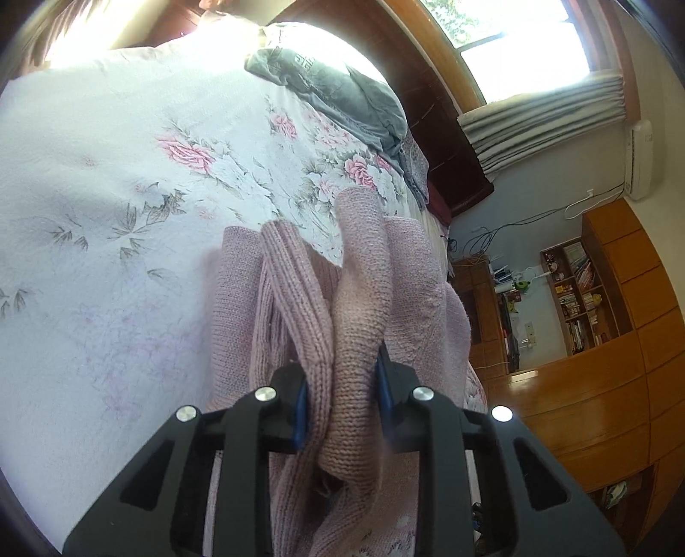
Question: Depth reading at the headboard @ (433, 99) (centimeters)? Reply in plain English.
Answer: From the viewpoint of this photo, the headboard @ (433, 99) is 120.2 cm away.

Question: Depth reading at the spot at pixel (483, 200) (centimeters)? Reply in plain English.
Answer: From the viewpoint of this photo, the spot at pixel (483, 200) is 185.1 cm away.

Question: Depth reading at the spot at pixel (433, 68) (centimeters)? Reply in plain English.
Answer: From the viewpoint of this photo, the spot at pixel (433, 68) is 105.3 cm away.

